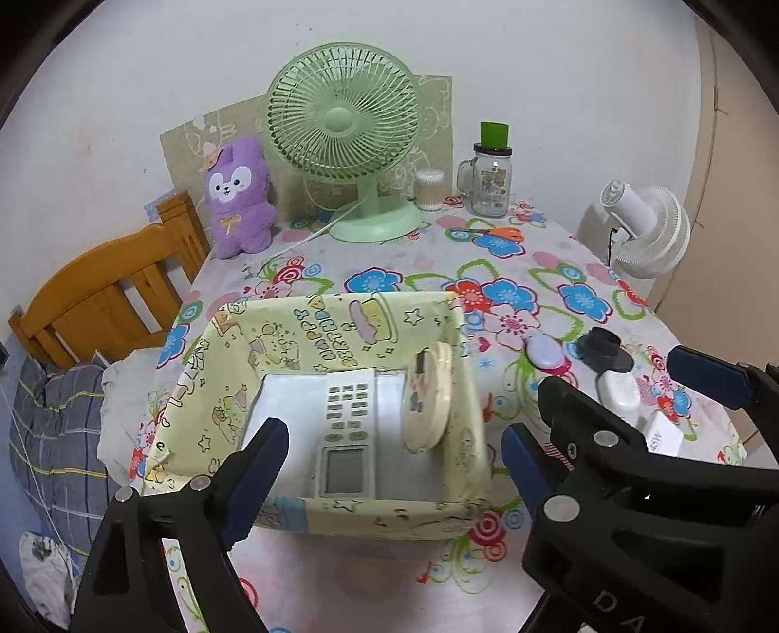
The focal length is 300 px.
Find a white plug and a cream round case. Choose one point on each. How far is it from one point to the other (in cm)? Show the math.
White plug: pixel (618, 390), depth ≈ 22.4 cm
Cream round case: pixel (428, 400), depth ≈ 19.2 cm
Gap across the image ≈ 19.3 cm
Depth gap = 22.4 − 19.2 = 3.2 cm
Straight-line distance = √(gap across the image² + depth gap²) = √(19.3² + 3.2²) = 19.6 cm
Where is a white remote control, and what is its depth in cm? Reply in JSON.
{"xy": [347, 434], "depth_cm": 21.4}
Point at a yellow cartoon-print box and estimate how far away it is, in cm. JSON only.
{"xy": [340, 312], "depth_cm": 22.2}
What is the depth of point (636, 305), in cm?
33.1
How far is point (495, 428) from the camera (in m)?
0.238
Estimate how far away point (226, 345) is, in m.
0.220
